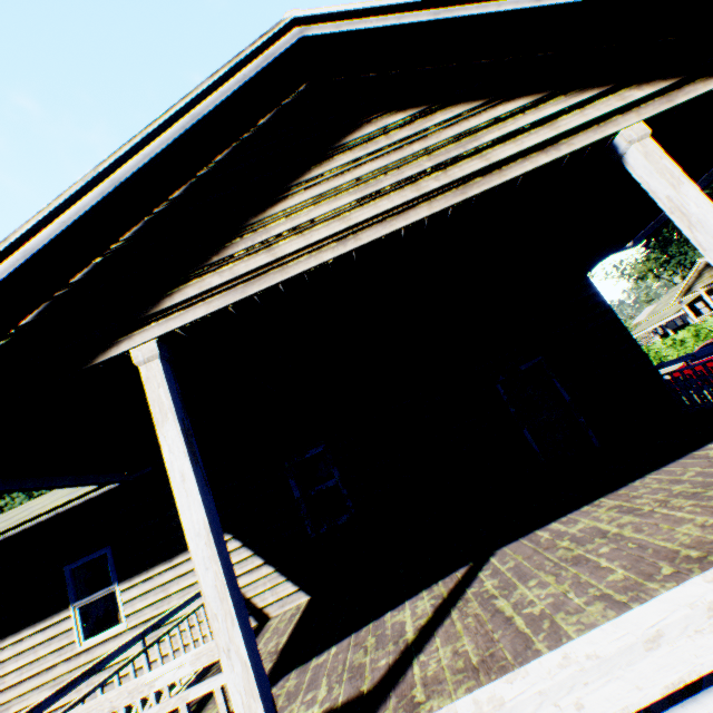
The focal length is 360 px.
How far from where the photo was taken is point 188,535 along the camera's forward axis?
8.97 ft

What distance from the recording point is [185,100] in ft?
10.4

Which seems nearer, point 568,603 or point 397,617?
point 568,603

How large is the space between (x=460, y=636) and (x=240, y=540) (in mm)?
5382

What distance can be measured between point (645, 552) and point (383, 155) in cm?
449

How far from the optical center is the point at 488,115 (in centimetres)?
361

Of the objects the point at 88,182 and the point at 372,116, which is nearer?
the point at 88,182

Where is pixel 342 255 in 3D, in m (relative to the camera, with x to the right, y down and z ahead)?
(-0.13, -0.93, 3.30)

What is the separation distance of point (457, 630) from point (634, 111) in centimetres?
532

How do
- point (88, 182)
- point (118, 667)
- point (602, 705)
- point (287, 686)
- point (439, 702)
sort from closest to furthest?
1. point (602, 705)
2. point (439, 702)
3. point (88, 182)
4. point (287, 686)
5. point (118, 667)

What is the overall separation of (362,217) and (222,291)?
58.6 inches

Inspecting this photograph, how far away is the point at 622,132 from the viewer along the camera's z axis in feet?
11.2

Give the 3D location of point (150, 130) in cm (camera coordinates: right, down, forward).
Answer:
(-179, -196, 310)

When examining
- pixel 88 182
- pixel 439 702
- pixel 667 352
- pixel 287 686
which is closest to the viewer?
pixel 439 702

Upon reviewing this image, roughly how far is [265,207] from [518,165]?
97.6 inches

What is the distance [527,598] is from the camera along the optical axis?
3404 millimetres

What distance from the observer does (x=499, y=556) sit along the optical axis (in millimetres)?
4660

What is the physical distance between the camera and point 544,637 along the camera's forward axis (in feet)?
9.10

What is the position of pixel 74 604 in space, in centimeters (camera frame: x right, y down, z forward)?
(-575, 504, 725)

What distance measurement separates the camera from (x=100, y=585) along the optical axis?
1598cm

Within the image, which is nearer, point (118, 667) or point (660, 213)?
point (118, 667)

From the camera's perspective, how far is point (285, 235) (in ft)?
11.2

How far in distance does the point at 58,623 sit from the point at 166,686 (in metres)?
4.19
